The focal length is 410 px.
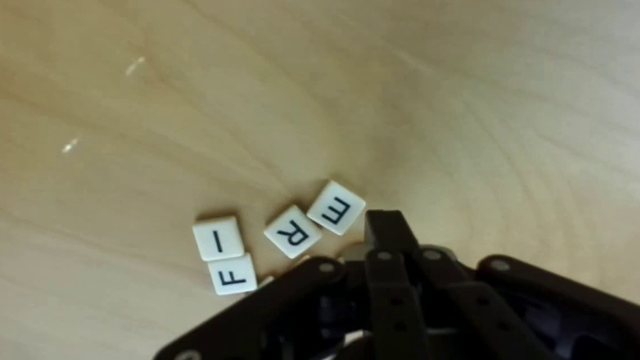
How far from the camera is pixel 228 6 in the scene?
146mm

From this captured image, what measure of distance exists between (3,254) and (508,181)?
0.220m

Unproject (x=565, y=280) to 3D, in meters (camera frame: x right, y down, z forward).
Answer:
(0.068, 0.028, 0.115)

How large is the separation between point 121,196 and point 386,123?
11.3 centimetres

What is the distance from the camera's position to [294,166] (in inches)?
6.67

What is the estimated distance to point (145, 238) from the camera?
17.8cm

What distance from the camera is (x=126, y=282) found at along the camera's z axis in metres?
0.186

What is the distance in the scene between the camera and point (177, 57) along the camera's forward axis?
0.497ft

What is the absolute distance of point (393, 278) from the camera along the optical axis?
0.115 meters

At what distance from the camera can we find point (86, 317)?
19.2 centimetres

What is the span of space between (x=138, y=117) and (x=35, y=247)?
0.257 ft

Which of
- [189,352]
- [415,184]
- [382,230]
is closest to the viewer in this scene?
[189,352]

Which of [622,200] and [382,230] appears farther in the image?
[622,200]

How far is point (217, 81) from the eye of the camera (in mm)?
155

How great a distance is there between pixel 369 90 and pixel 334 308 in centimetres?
8.3

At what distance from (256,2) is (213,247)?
0.324ft

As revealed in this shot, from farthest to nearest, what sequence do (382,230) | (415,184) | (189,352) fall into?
(415,184)
(382,230)
(189,352)

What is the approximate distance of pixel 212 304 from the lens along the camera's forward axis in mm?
193

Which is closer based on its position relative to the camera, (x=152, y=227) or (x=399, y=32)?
(x=399, y=32)

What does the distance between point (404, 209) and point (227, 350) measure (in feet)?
0.363

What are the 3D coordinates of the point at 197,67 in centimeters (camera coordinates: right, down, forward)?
(-4.5, -4.1, 15.3)

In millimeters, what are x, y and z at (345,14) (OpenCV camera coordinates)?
(9, -59, 149)

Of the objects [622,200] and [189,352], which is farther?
[622,200]
